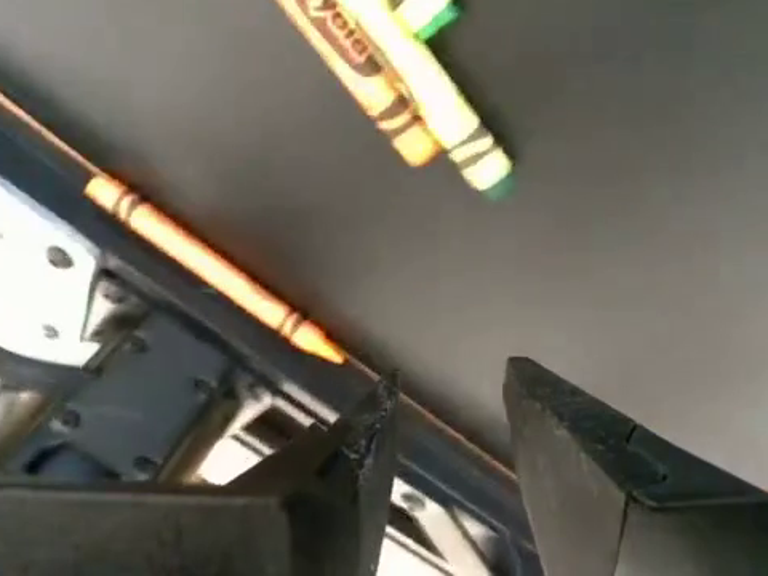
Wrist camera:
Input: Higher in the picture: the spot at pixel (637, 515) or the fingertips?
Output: the fingertips
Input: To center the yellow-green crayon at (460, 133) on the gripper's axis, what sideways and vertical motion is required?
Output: right: 4 millimeters, up: 50 millimeters
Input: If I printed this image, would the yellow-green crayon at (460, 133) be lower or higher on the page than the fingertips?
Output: higher
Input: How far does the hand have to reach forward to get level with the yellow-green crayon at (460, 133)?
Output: 13 millimeters
